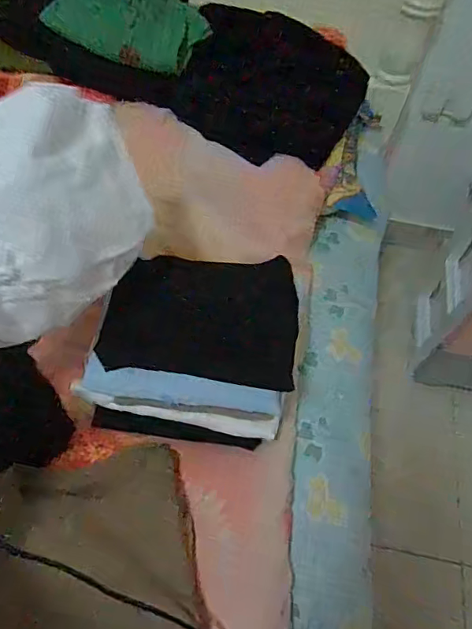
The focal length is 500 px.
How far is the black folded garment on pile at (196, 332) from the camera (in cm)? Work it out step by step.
Opposite edges: (105, 311), (298, 326)
Real size ≈ 23.3 cm
Apparent size = √((298 − 105)² + (326 − 311)²) = 194 px
Distance from the camera = focal length × real size ÷ apparent size = 500 × 23.3 ÷ 194 = 60.1 cm
